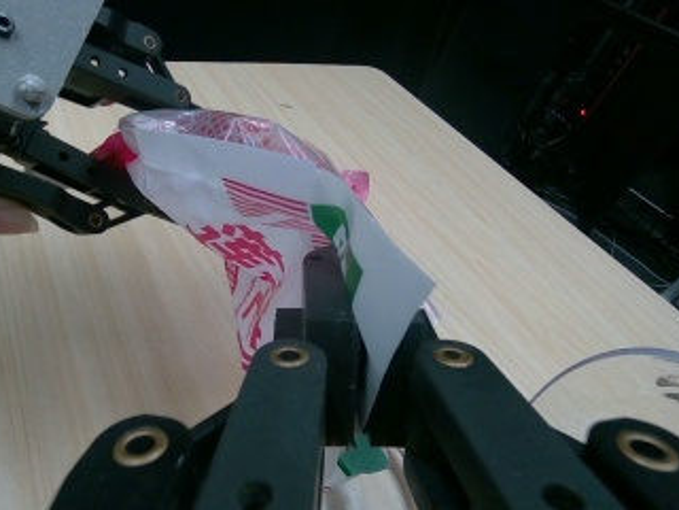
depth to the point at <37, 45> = 3.7 in
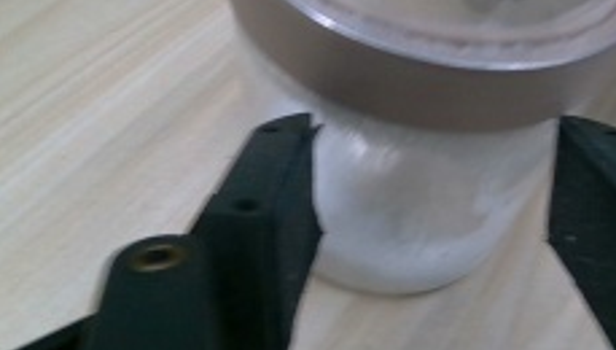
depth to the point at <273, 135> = 3.9 in
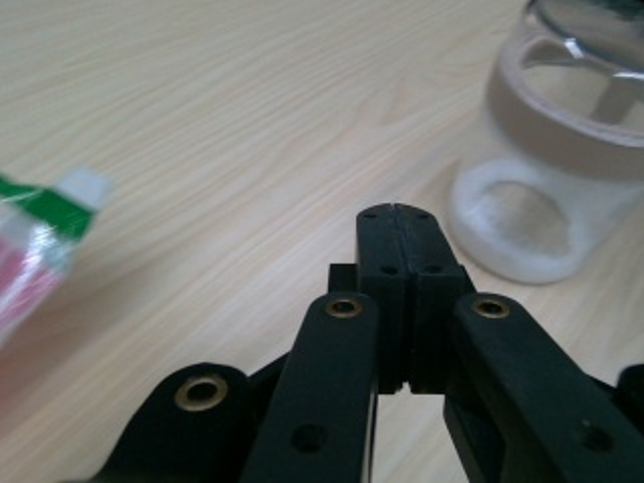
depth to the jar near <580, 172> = 5.8 in
